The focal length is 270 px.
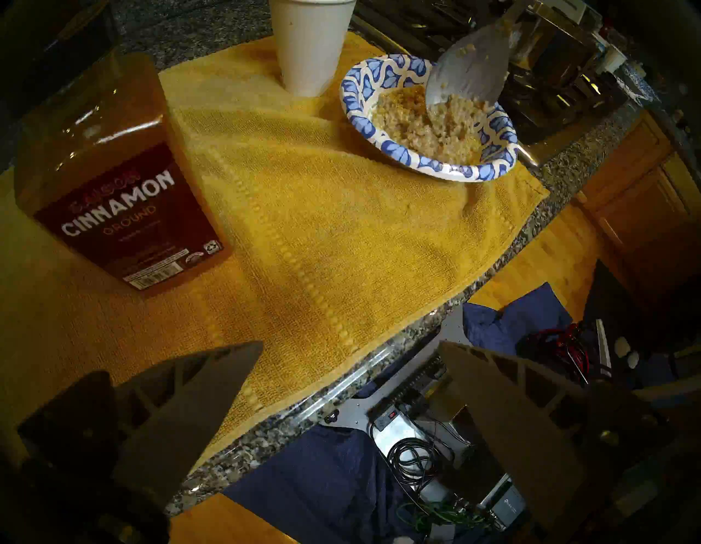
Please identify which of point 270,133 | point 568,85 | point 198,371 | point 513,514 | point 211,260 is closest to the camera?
point 198,371

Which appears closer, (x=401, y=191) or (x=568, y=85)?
(x=401, y=191)

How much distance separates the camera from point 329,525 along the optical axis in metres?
0.775

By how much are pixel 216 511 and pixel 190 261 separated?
1.044 meters

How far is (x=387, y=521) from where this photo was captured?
2.585ft

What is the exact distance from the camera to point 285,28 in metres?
0.206

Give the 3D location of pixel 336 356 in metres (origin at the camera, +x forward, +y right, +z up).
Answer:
(0.182, -0.009, -0.058)

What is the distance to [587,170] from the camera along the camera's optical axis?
1.076 ft

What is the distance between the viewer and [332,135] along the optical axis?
0.242 meters

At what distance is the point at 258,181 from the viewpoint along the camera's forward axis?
223mm

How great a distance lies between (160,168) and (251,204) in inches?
4.52

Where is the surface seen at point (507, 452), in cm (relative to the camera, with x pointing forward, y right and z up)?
(6.5, 4.4, -5.0)

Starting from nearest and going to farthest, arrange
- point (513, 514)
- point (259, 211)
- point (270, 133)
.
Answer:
point (259, 211), point (270, 133), point (513, 514)

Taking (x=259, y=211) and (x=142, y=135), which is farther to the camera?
(x=259, y=211)

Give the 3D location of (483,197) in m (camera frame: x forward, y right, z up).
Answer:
(0.247, 0.129, 0.072)

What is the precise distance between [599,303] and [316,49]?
188.7 centimetres

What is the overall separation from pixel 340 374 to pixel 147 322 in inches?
5.46

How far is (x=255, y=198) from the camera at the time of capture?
217mm

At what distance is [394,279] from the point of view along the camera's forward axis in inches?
8.26

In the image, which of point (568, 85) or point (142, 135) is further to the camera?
point (568, 85)

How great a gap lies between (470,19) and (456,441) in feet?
3.532

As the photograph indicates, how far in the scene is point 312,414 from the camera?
17.5cm

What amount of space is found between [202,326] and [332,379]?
9.6 cm
